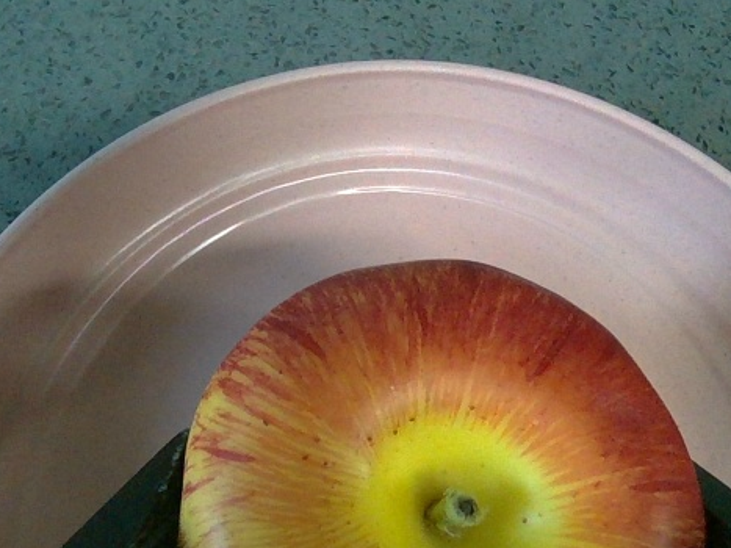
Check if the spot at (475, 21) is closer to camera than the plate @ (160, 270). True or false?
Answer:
false
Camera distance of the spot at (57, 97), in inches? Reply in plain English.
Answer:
Somewhere near 6.8 inches.
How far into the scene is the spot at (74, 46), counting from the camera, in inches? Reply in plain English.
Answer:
That's 7.1 inches.
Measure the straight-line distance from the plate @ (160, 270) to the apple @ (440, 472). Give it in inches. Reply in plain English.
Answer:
Somewhere around 3.5 inches.
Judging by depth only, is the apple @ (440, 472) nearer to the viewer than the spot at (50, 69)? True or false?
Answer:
true
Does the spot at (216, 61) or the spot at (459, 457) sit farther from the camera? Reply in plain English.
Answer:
That would be the spot at (216, 61).
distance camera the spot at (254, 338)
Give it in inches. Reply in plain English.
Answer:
The spot at (254, 338) sits about 3.2 inches away.
